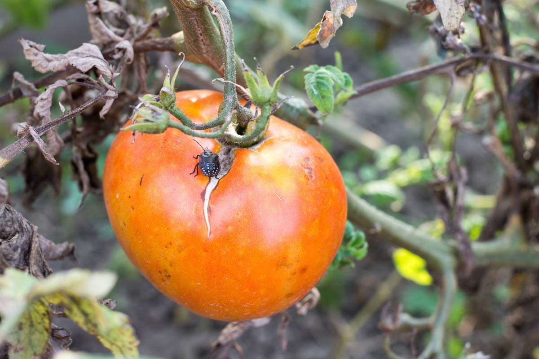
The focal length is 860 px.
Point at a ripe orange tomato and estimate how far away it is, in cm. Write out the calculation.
Location: (243, 215)
Endpoints: (105, 187), (340, 243)
Size in pixels = √((340 - 105)² + (243 - 187)²) = 242 px
Actual size ≈ 8.5 cm
Depth = focal length · actual size / size in pixels = 860 · 8.5 / 242 = 30.2 cm
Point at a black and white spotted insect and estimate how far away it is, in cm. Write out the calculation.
Location: (207, 163)
Endpoints: (193, 138), (217, 178)
Size in pixels = √((217 - 193)² + (178 - 138)²) = 47 px
Actual size ≈ 1.6 cm
Depth = focal length · actual size / size in pixels = 860 · 1.6 / 47 = 29.3 cm
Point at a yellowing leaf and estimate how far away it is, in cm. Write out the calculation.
Location: (76, 284)
Endpoints: (33, 286), (115, 281)
Size in pixels = √((115 - 33)² + (286 - 281)²) = 82 px
Actual size ≈ 2.2 cm
Depth = focal length · actual size / size in pixels = 860 · 2.2 / 82 = 23.1 cm
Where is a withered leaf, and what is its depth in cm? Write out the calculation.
Location: (66, 59)
Endpoints: (24, 53), (108, 65)
Size in pixels = √((108 - 24)² + (65 - 53)²) = 85 px
Actual size ≈ 3.2 cm
Depth = focal length · actual size / size in pixels = 860 · 3.2 / 85 = 32.4 cm
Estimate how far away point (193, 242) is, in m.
0.293
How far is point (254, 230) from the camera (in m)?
0.295
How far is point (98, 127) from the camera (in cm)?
38.6
